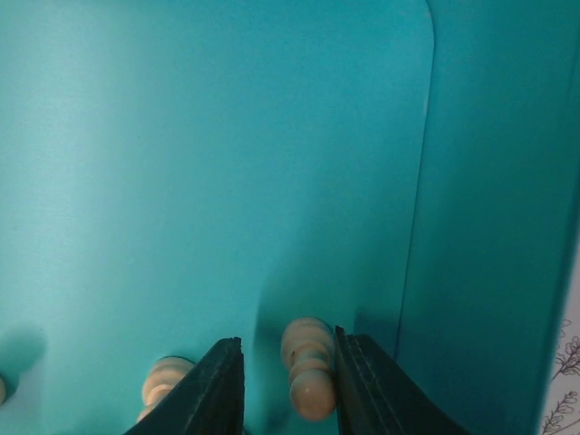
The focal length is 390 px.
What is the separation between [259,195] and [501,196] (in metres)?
0.057

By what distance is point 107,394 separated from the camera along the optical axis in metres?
0.109

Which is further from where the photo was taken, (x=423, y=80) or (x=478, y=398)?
(x=423, y=80)

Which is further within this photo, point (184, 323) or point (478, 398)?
point (184, 323)

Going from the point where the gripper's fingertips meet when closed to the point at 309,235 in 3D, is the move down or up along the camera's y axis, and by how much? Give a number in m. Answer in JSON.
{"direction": "up", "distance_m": 0.030}

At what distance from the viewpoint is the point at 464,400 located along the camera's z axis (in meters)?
0.073

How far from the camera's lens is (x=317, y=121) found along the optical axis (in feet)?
0.324

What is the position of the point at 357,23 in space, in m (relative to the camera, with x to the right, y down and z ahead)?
(0.016, -0.048, 0.095)

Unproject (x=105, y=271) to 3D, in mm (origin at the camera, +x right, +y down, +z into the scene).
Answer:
(-49, 14, 102)

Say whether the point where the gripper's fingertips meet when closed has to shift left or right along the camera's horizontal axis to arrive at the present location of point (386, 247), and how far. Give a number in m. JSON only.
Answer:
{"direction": "right", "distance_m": 0.025}

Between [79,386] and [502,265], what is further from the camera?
[79,386]

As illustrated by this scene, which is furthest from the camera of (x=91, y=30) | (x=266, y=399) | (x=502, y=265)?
(x=266, y=399)

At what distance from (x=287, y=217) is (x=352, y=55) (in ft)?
0.144

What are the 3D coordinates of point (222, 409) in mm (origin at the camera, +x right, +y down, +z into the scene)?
(-11, 30, 60)

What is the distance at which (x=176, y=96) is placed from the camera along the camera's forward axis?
9.5cm

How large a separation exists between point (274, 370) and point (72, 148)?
8.0 centimetres

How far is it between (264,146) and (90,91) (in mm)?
44

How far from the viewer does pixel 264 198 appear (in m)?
0.102

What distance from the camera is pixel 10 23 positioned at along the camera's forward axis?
8.9cm

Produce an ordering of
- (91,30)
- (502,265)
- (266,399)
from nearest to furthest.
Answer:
(502,265) → (91,30) → (266,399)

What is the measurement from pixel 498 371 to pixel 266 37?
85 millimetres

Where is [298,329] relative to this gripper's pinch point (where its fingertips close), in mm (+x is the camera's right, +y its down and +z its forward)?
(0, -4, 12)

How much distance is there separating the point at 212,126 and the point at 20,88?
0.151ft

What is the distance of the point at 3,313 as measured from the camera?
10.2 cm

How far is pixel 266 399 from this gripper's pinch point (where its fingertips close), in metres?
0.027

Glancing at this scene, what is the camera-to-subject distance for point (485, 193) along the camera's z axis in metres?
0.069

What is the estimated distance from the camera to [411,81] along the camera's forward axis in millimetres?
99
